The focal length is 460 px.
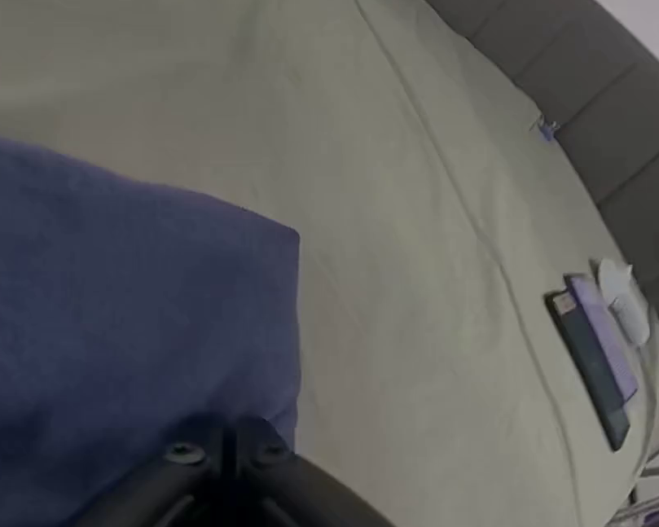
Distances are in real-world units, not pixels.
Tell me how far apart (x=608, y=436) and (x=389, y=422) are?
1.006 feet

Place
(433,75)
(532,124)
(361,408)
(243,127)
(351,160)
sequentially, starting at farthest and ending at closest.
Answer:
(532,124) → (433,75) → (351,160) → (243,127) → (361,408)

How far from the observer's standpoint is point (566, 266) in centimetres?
51.2

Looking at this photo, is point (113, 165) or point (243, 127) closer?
point (113, 165)

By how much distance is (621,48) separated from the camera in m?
0.72

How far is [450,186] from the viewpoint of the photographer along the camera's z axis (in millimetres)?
381

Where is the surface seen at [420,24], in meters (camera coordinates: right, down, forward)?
(0.181, -0.426, 0.762)

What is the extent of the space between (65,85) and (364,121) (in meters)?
0.23

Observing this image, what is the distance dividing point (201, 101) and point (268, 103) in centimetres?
5.3

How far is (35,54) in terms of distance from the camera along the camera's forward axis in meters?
0.15

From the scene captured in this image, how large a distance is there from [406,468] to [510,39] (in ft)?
3.13

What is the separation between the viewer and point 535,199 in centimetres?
55.5

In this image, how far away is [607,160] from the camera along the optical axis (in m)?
0.74

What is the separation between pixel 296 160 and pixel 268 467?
0.18 metres

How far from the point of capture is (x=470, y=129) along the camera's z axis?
0.52 m

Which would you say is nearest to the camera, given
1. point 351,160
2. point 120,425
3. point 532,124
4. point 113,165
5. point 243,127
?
point 120,425

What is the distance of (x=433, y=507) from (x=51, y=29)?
0.28 meters

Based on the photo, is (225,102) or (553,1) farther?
(553,1)

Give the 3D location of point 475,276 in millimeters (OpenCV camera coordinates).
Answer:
(104, 10, 323)

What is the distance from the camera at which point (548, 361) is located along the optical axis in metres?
0.35

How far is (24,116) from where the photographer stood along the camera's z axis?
0.14 m

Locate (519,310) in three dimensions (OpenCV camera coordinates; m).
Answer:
(0.150, 0.038, 0.349)

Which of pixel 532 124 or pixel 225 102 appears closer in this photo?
pixel 225 102
